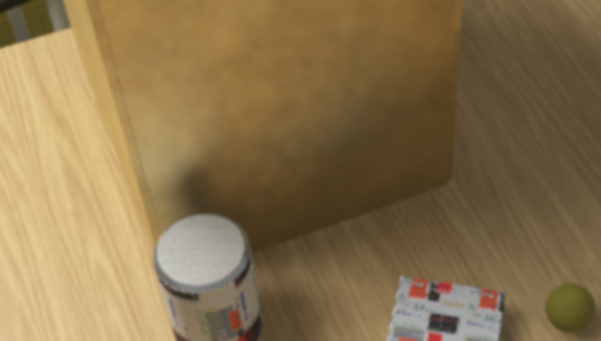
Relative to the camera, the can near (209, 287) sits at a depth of 85.2 cm.
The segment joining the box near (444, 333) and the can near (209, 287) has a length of 19.4 cm.
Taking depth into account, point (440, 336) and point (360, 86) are 20.7 cm apart.
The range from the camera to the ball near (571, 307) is 90.2 cm.
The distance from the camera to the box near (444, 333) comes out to 90.6 cm.
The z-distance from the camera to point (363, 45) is 86.6 cm.
